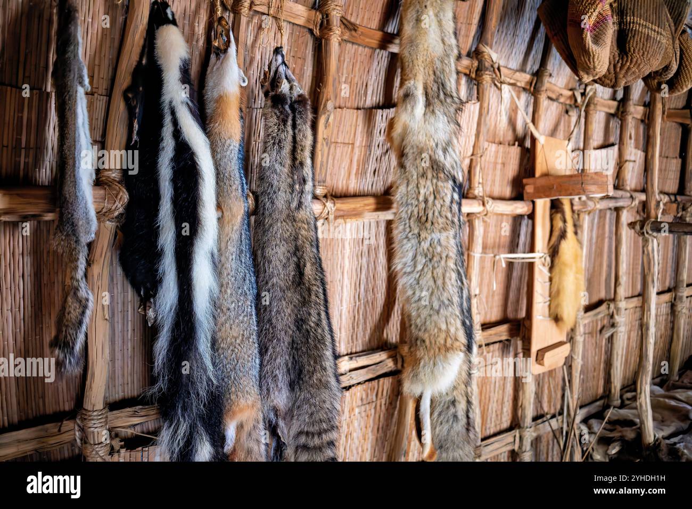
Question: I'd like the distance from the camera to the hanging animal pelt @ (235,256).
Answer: 31.5 in.

